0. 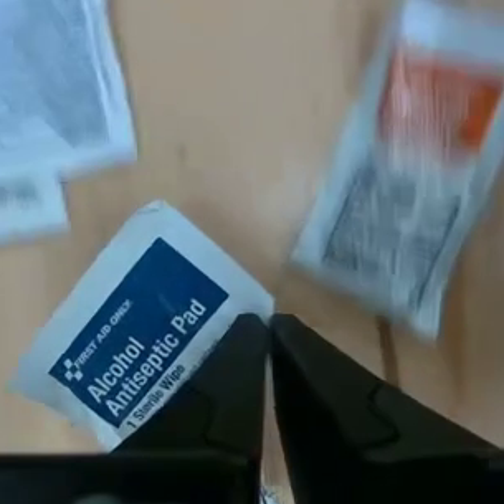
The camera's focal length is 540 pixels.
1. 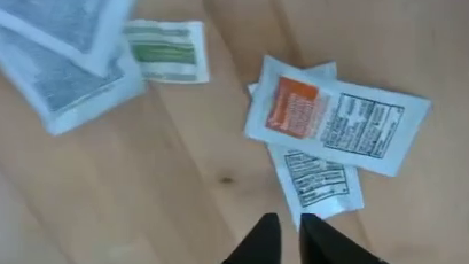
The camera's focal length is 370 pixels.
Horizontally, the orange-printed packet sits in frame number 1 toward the right.
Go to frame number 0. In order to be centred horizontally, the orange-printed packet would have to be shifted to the left.
